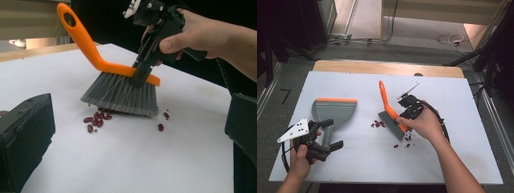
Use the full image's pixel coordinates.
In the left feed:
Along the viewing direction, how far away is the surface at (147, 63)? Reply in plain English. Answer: In camera coordinates, the surface at (147, 63) has a depth of 28.5 cm.
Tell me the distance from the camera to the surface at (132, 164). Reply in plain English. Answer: The z-distance from the camera to the surface at (132, 164) is 23.3 cm.
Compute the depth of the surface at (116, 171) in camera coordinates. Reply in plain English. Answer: The estimated depth of the surface at (116, 171) from the camera is 21.7 cm.
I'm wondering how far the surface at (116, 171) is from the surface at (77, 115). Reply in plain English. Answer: The real-world distance between the surface at (77, 115) and the surface at (116, 171) is approximately 12.0 cm.
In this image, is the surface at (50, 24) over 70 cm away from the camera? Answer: yes
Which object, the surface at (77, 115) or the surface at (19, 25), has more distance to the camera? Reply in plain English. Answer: Of the surface at (77, 115) and the surface at (19, 25), the more distant from the viewpoint is the surface at (19, 25).
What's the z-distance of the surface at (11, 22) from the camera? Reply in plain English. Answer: Relative to the camera, the surface at (11, 22) sits at a depth of 132.9 cm.
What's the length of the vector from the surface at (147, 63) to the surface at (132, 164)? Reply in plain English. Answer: The actual distance between the surface at (147, 63) and the surface at (132, 164) is close to 15.5 cm.
